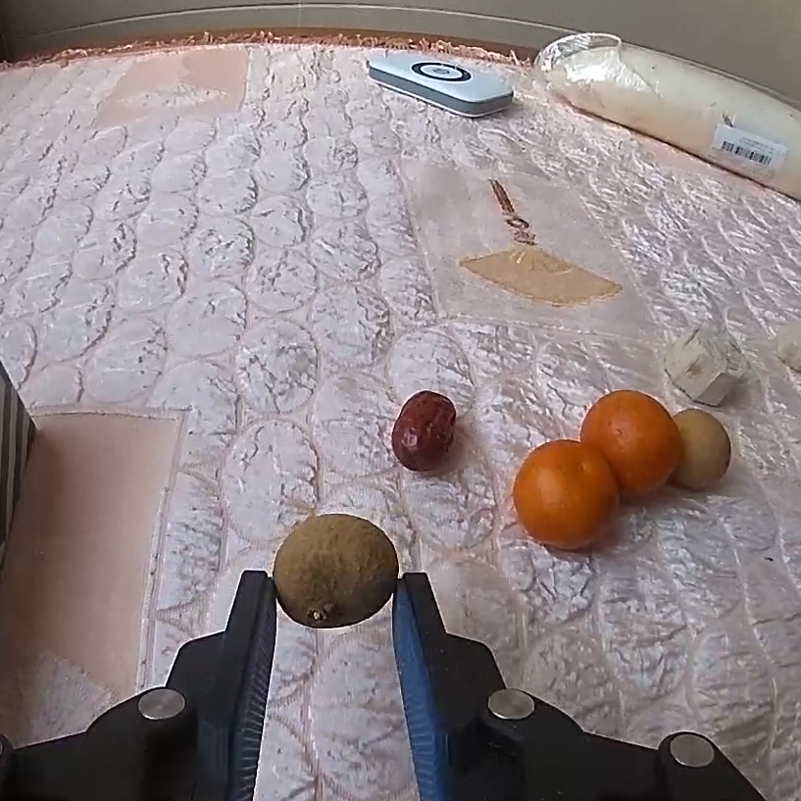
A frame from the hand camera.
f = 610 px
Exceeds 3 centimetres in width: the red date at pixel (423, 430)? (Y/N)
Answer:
N
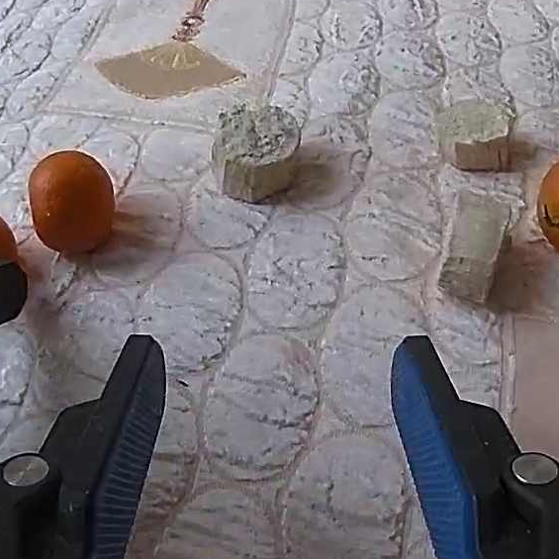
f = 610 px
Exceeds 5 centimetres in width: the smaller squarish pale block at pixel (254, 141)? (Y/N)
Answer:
N
